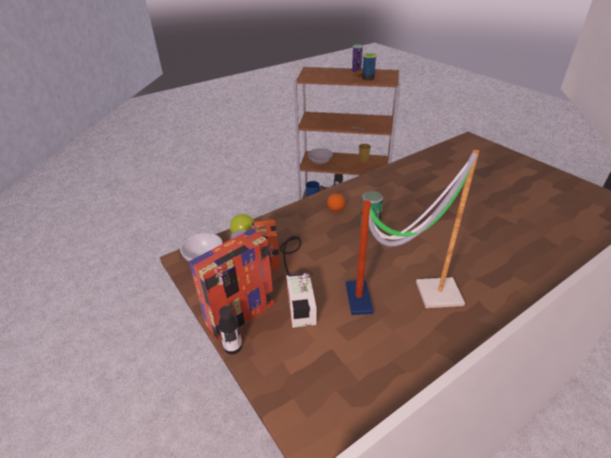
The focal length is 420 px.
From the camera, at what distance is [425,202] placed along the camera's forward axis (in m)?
1.505

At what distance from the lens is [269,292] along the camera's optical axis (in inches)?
43.14

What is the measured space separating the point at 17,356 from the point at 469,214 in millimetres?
2276

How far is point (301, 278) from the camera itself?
1.114m

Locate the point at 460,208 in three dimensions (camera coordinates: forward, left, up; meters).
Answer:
(0.970, -0.361, 0.047)

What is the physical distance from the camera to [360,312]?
1.095 meters

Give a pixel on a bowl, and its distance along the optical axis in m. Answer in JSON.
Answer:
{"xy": [199, 245], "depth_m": 1.316}

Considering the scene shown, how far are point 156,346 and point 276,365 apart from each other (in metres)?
1.407

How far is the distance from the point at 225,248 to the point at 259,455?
3.851 ft

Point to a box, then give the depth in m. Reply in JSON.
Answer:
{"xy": [234, 279], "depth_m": 0.979}

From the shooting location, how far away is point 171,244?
2819mm

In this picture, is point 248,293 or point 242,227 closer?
point 248,293

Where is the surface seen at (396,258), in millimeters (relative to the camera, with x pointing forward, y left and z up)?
(1274, -277, -90)

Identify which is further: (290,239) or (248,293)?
(290,239)

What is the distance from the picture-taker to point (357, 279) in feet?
3.588

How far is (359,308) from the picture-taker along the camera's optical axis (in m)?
1.102

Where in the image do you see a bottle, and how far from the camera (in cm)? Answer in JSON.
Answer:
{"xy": [229, 330], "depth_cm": 95.9}

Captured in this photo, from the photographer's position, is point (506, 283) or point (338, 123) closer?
point (506, 283)

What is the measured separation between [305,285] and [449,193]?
1.398 feet

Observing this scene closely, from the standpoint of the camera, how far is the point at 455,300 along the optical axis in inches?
43.92
